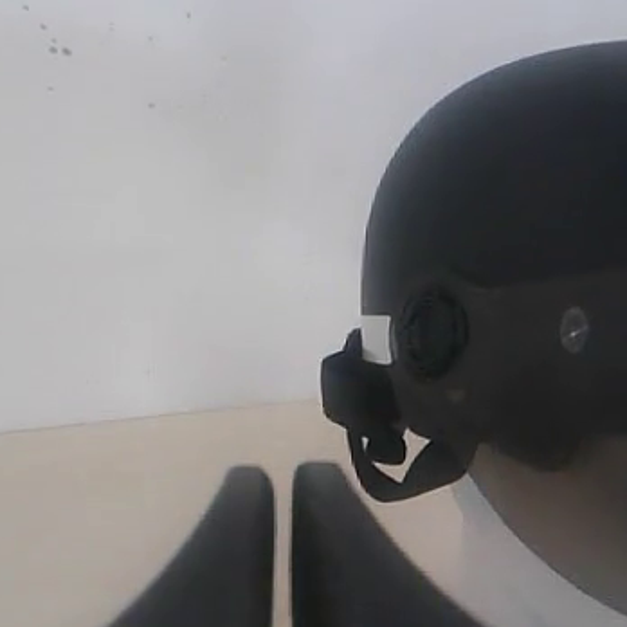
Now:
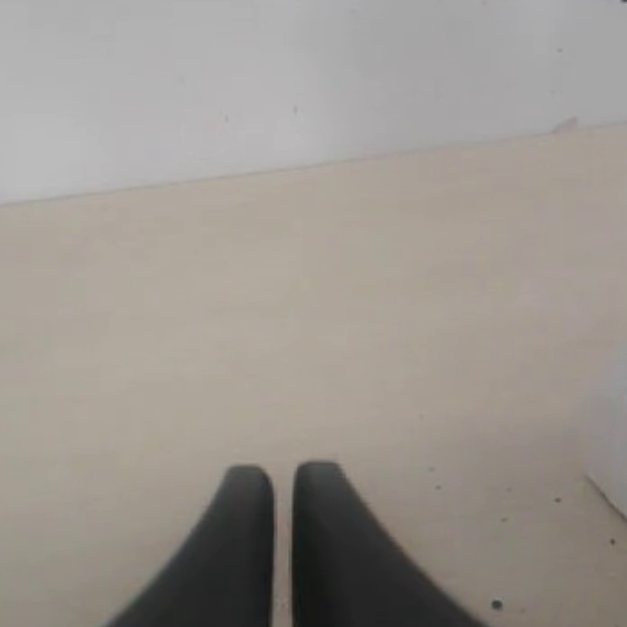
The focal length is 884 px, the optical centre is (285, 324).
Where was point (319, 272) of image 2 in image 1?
[164, 540]
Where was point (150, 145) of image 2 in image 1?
[22, 397]
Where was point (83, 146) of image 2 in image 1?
out of view
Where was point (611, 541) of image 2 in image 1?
out of view
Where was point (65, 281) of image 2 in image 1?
out of view
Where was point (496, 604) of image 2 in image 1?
out of view
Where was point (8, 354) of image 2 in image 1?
out of view
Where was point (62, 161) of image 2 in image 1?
out of view
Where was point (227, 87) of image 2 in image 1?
[96, 354]
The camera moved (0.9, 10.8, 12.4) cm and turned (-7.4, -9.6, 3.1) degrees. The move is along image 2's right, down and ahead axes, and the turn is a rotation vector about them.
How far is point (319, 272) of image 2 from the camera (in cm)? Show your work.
Match in image 1: (164, 540)
Lens distortion: small
With the camera's turn undone = (164, 540) rotated by (7.4, 9.6, -3.1) degrees = (322, 423)
Disparity in y = 423 - 272 = 151 px
Pixels from centre = 423 - 324 = 99 px
Depth = (focal length · move down - pixels from centre · move ahead) / disparity = (884 · 10.8 - 99 · 12.4) / 151 = (9547.2 - 1227.6) / 151 = 8319.6 / 151 = 55.1 cm
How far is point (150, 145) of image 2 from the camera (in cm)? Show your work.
Match in image 1: (22, 397)
Lens distortion: small
With the camera's turn undone = (22, 397) rotated by (7.4, 9.6, -3.1) degrees = (179, 292)
Disparity in y = 292 - 145 = 147 px
Pixels from centre = 292 - 324 = -32 px
Depth = (focal length · move down - pixels from centre · move ahead) / disparity = (884 · 10.8 - (-32) · 12.4) / 147 = (9547.2 - (-396.8)) / 147 = 9944 / 147 = 67.6 cm
